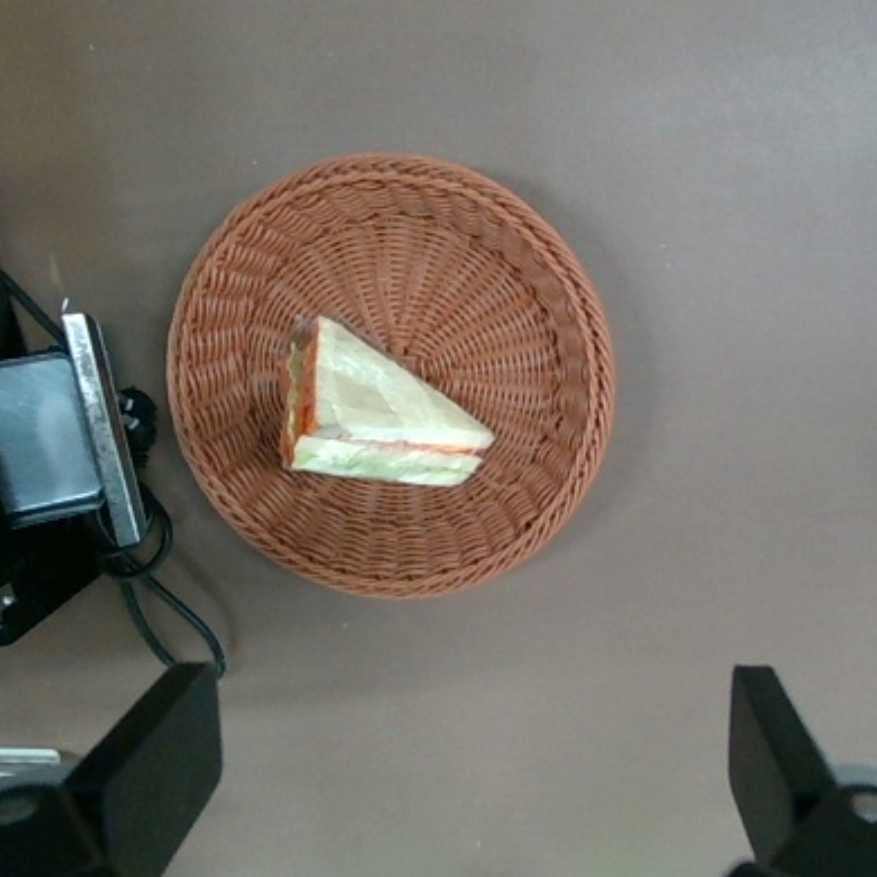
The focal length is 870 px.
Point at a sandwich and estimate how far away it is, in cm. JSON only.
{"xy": [373, 420], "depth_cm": 52.1}
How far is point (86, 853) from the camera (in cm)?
9.4
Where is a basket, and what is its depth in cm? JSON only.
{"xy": [521, 277], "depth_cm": 59.0}
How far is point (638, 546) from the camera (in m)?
0.646
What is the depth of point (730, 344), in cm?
61.6
